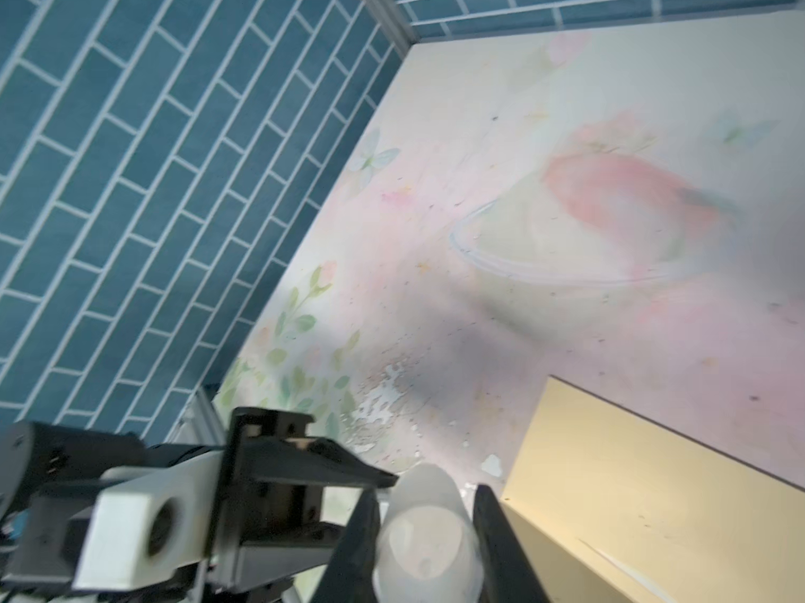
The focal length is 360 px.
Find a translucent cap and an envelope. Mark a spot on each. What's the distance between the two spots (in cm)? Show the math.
Translucent cap: at (425, 534), depth: about 7.5 cm
Envelope: at (676, 490), depth: about 25.3 cm
Offset across the image: about 19.6 cm
Depth offset = 25.3 - 7.5 = 17.8 cm
Straight-line distance = sqrt(offset across the image^2 + depth offset^2) = sqrt(19.6^2 + 17.8^2) = 26.5 cm
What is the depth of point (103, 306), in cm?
54.1
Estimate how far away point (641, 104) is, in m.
0.363
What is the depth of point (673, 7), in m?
0.391
